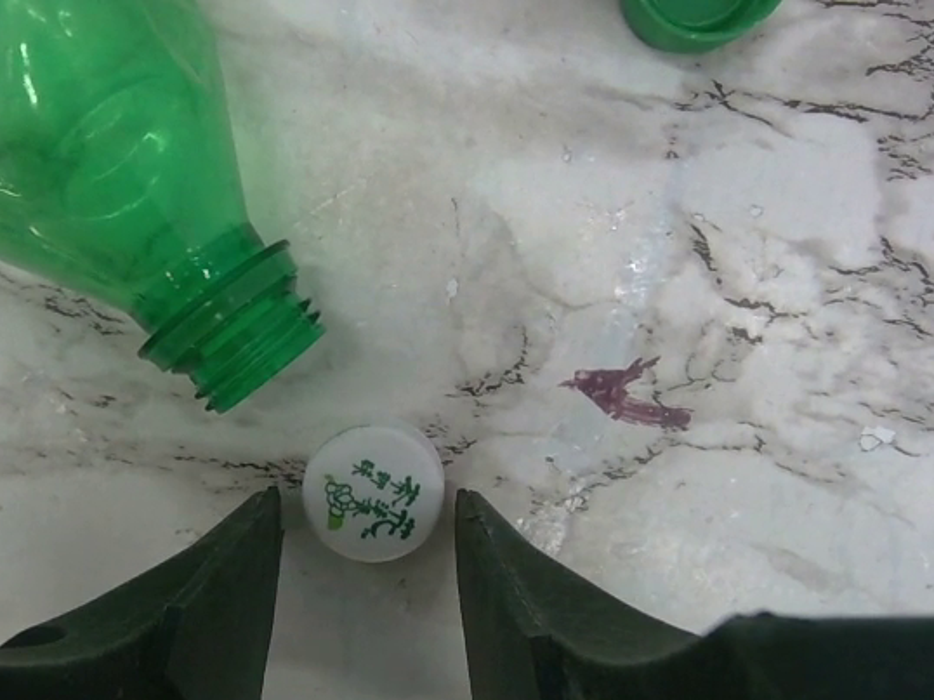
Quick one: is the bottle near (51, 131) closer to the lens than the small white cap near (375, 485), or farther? closer
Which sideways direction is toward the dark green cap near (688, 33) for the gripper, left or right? right
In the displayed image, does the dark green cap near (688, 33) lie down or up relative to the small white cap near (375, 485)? up
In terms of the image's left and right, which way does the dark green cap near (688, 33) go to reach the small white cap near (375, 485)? left
